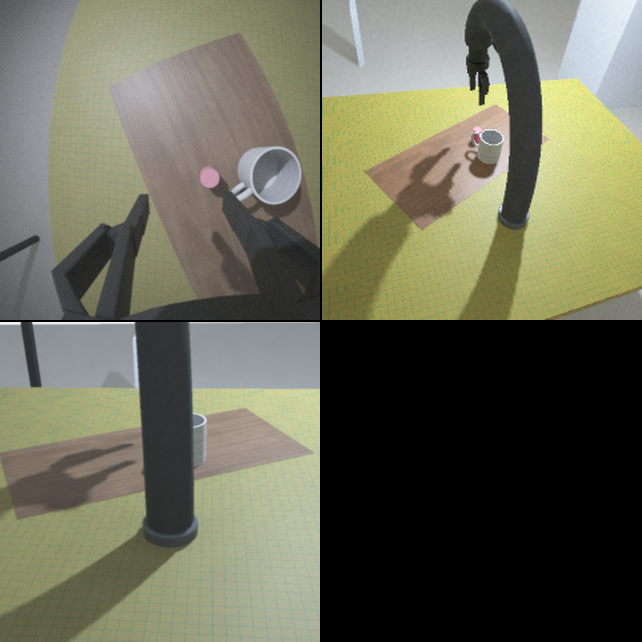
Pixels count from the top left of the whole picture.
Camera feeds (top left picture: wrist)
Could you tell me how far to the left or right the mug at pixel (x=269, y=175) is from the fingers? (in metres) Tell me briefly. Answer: 0.156 m to the right or so.
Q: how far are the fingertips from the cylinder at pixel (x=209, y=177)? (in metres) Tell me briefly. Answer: Looks like 0.122 m.
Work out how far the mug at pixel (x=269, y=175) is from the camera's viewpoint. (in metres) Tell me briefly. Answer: Roughly 0.309 m.
